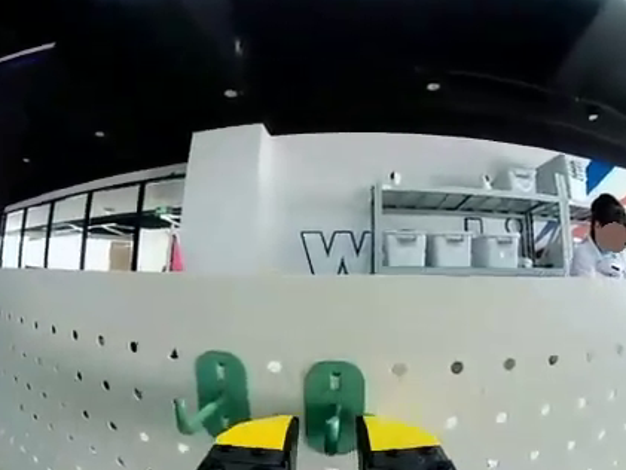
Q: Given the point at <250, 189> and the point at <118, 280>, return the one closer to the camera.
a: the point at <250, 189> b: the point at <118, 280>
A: b: the point at <118, 280>
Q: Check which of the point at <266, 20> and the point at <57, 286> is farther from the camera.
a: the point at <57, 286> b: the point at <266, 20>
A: b: the point at <266, 20>
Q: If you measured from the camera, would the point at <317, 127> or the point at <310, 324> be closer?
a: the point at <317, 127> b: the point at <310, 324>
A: b: the point at <310, 324>
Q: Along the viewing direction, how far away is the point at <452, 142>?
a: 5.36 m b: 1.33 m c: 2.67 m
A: c: 2.67 m
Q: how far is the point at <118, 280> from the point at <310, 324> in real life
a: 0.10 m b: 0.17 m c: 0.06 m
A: a: 0.10 m
